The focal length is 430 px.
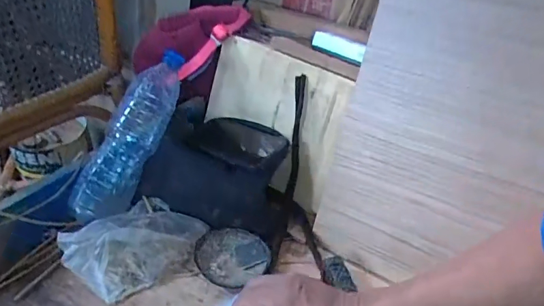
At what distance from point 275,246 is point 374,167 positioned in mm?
181

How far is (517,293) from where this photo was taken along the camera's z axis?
0.34 metres

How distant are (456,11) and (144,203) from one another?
488 millimetres

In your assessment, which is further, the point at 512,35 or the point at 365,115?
the point at 365,115

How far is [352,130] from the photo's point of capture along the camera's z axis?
597mm

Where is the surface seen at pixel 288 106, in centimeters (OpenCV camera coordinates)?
(2.6, -7.2, 66.6)

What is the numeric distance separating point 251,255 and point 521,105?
1.244 ft

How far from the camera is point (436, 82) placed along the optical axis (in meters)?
0.53

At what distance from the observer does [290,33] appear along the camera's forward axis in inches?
27.60

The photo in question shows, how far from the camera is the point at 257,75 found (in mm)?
691

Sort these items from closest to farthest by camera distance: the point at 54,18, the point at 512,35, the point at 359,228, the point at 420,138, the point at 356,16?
the point at 512,35, the point at 420,138, the point at 359,228, the point at 54,18, the point at 356,16

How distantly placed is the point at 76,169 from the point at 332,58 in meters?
0.40

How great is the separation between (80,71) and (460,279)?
0.67 meters

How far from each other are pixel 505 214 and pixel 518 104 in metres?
0.12

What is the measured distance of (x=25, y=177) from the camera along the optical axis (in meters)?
0.92

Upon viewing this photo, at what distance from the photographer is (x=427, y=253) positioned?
1.823 feet

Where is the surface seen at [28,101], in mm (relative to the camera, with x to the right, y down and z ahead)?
(-385, -82, 687)

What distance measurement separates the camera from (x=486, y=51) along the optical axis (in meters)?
0.48

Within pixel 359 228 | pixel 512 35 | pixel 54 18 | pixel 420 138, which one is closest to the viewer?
pixel 512 35

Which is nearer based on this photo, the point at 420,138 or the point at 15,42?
the point at 420,138

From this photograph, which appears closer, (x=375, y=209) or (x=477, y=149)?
(x=477, y=149)

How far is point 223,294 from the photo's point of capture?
21.94 inches

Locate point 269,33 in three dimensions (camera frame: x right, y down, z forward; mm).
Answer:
(-4, -197, 713)
